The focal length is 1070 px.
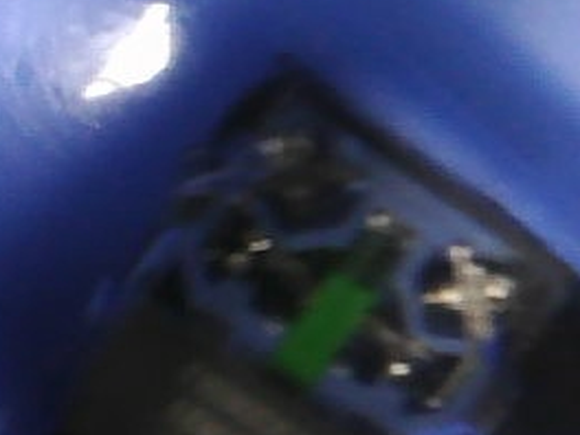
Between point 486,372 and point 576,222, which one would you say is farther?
point 576,222

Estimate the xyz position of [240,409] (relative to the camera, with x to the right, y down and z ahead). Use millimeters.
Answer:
(-5, 18, 103)

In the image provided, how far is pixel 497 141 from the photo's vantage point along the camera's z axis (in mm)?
124

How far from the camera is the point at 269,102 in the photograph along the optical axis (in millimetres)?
105

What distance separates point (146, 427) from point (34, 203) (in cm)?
3.9

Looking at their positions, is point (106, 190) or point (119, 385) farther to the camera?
point (106, 190)

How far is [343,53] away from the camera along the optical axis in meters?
0.125

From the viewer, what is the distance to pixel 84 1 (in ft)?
0.410

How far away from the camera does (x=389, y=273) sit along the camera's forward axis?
10.2 cm

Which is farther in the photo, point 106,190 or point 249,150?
point 106,190

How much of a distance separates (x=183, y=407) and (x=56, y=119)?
0.141ft

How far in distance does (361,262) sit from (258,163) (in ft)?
0.044

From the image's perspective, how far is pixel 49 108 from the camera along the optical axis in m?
0.128

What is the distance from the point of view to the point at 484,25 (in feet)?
0.362

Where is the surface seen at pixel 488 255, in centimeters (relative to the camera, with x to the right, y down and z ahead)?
(1.8, 0.3, 10.3)

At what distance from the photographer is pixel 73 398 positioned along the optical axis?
103mm

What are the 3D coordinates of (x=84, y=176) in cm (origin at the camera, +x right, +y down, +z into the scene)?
(-2.5, -0.5, 13.0)

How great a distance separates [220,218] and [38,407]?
51 millimetres

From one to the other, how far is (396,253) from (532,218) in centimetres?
3.5

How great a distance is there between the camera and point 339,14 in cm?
12.1
